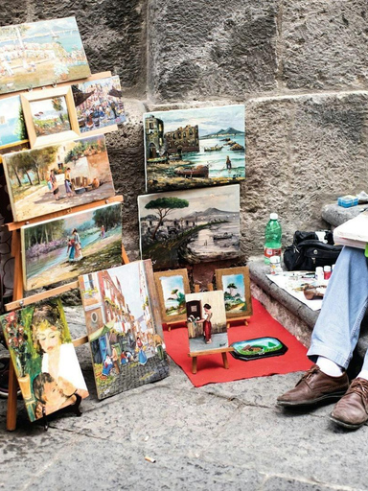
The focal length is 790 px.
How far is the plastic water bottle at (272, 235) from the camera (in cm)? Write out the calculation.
Opposite edges: (269, 214), (269, 263)
Actual span: about 25.1 cm
Span in the image = 263 - 214 = 49 px
Distance from the camera = focal length * actual span / span in the image = 790 * 25.1 / 49 = 404.7 cm
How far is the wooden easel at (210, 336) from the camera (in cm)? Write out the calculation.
Opposite edges: (188, 293), (195, 373)
Actual span: about 33.7 cm
Span in the image = sqrt((195 - 188)^2 + (373 - 293)^2) = 80 px
Distance from the camera = focal length * actual span / span in the image = 790 * 33.7 / 80 = 332.8 cm
